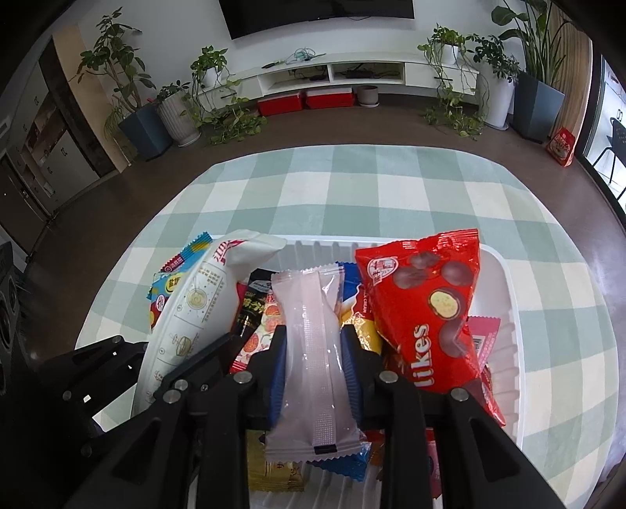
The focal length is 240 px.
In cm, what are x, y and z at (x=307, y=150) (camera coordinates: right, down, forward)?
(-0.9, -16.0, 29.1)

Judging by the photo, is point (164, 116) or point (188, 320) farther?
point (164, 116)

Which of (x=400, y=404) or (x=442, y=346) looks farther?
(x=442, y=346)

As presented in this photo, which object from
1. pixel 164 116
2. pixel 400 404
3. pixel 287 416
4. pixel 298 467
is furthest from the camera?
pixel 164 116

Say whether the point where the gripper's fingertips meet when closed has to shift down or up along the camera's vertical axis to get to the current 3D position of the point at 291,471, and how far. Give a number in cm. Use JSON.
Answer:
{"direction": "down", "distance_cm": 7.8}

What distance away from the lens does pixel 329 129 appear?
130.7 cm

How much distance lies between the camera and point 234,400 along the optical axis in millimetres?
63

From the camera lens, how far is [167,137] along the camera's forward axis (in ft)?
5.425

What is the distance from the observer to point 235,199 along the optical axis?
0.879ft

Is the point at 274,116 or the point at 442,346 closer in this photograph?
the point at 442,346

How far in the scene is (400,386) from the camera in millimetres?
70

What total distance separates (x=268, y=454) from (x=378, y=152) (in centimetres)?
30.9

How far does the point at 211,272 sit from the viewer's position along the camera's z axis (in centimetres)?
11.0

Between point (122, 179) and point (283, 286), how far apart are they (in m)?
2.701

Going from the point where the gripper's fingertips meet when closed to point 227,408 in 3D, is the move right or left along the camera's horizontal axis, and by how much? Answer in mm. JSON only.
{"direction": "left", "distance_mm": 27}

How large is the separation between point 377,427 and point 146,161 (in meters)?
2.644

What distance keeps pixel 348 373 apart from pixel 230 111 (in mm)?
1931

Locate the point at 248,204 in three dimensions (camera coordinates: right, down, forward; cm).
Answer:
(-7.3, -7.4, 25.6)

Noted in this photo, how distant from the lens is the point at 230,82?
1221 millimetres

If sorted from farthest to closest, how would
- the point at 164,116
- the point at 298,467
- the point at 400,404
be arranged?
the point at 164,116, the point at 298,467, the point at 400,404

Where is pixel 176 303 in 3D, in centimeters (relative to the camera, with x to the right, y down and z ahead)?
(-6.2, 1.5, 9.4)

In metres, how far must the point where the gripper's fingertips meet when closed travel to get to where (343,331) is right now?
0.027

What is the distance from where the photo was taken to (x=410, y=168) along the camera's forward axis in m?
0.244

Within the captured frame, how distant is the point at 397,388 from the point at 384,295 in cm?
5.0

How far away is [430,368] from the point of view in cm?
8.4

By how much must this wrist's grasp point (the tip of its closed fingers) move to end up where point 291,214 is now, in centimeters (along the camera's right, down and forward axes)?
(-2.3, -9.2, 10.5)

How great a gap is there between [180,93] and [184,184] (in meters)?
0.871
